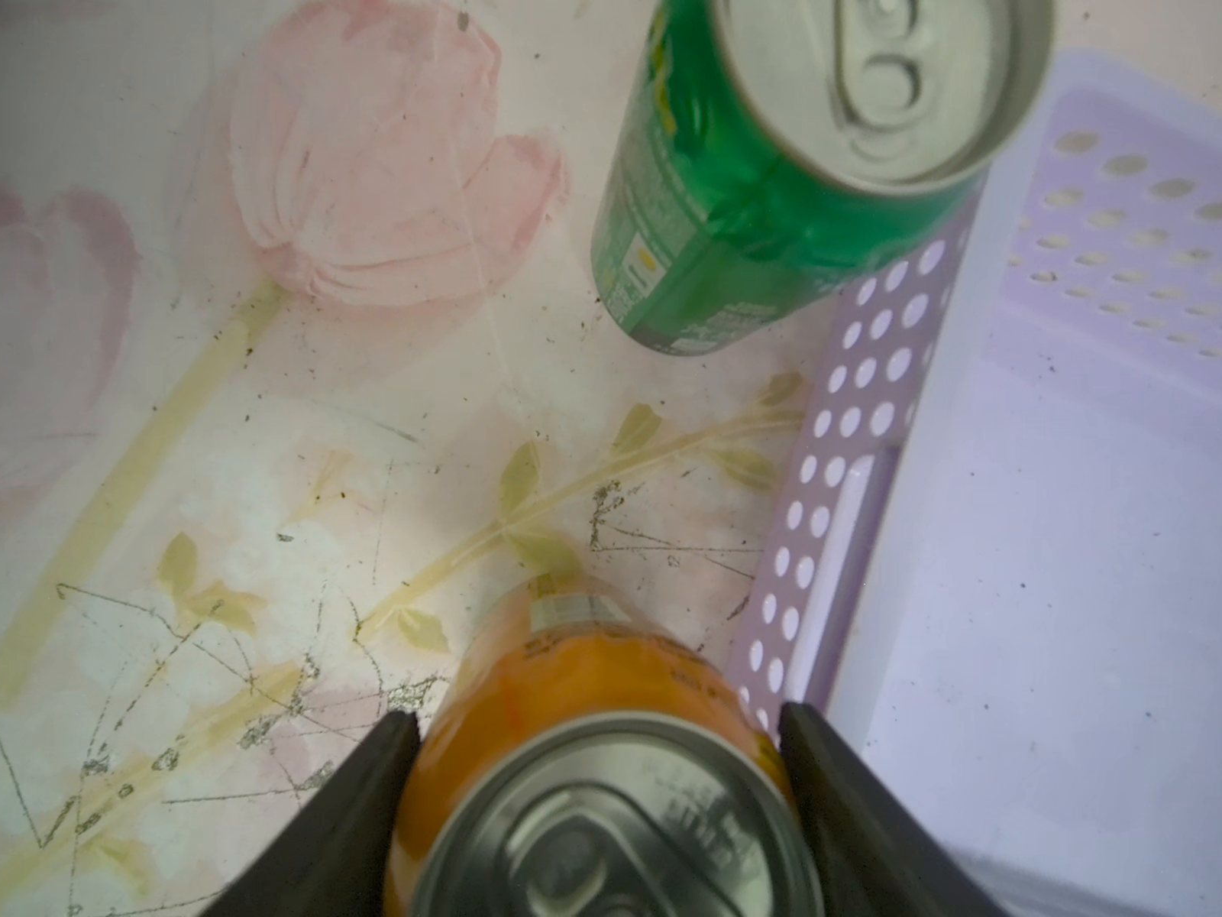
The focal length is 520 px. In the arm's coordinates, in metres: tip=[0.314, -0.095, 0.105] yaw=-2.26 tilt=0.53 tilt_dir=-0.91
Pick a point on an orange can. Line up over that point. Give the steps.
Orange can: at (599, 788)
Where the gripper would land: (597, 738)
Error right in the image ≈ -0.003 m
Error up in the image ≈ 0.007 m (as if seen from straight overhead; perspective puts the point's pixel below the landing spot)
Image right, in the arm's axes = (cos(yaw), sin(yaw)) = (cos(-2.26), sin(-2.26)) = (-0.636, -0.772)
Image up, in the arm's axes = (-sin(yaw), cos(yaw)) = (0.772, -0.636)
Move = error right · image right + error up · image up = -0.003 · (-0.636, -0.772) + 0.007 · (0.772, -0.636) = (0.007, -0.002) m
New position = tip + move = (0.314, -0.095) + (0.007, -0.002) = (0.321, -0.097) m
Distance to move = √(0.007² + (-0.002)²) = 0.007 m
Lined up already (within 0.02 m)? 0.007 < 0.02, so yes
